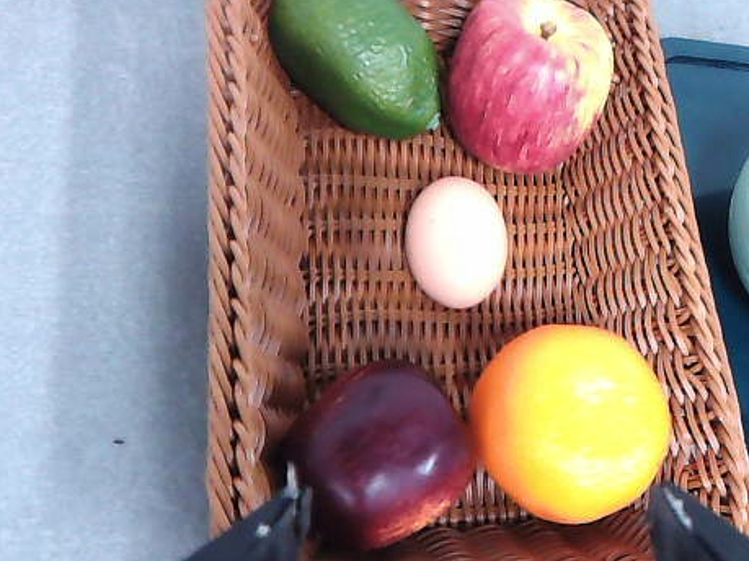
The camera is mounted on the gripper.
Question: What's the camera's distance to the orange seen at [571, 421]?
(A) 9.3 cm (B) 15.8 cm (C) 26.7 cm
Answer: (C) 26.7 cm

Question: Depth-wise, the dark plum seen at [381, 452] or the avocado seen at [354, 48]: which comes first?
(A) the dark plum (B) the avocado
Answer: (A) the dark plum

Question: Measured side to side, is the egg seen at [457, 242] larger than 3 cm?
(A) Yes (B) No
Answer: (A) Yes

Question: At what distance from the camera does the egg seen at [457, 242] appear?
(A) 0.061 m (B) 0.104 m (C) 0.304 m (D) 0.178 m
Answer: (C) 0.304 m

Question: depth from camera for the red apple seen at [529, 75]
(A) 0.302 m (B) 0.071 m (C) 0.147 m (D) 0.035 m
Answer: (A) 0.302 m

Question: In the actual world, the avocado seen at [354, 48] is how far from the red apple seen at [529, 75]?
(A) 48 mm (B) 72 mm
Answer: (B) 72 mm

